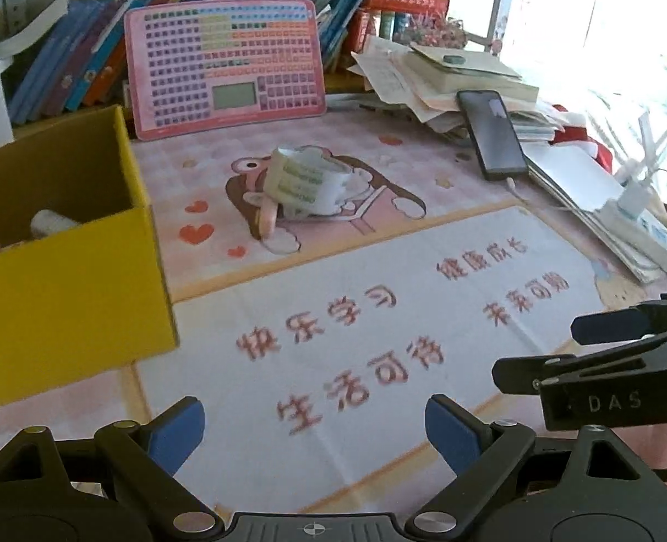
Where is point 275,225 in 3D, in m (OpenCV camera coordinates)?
(-0.057, -0.045, 0.405)

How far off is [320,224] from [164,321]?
0.206 meters

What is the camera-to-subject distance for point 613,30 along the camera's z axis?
124.3 centimetres

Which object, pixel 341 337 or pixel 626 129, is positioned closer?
pixel 341 337

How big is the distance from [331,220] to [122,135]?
22.2 centimetres

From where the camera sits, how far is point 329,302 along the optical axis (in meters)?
0.331

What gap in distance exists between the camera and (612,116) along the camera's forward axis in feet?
4.216

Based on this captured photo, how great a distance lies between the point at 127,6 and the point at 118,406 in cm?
59.5

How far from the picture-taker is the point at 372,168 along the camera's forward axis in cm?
53.0

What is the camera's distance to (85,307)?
212 mm

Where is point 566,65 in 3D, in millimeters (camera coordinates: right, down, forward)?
(912, -820, 1272)

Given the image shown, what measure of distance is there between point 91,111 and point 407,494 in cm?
67.5

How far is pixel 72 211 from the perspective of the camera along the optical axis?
365 millimetres

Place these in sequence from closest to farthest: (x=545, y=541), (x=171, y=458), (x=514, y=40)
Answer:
(x=545, y=541) < (x=171, y=458) < (x=514, y=40)

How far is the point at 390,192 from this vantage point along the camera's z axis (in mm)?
487

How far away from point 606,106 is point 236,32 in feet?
4.849

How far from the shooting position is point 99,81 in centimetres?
54.0

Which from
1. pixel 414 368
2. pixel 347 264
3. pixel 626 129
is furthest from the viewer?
pixel 626 129

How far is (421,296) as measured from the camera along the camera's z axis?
350mm

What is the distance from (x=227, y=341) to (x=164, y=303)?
0.061 metres

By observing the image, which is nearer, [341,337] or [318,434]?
[318,434]

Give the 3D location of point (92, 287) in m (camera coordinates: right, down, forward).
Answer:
(-0.138, 0.007, 0.207)

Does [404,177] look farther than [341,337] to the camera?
Yes
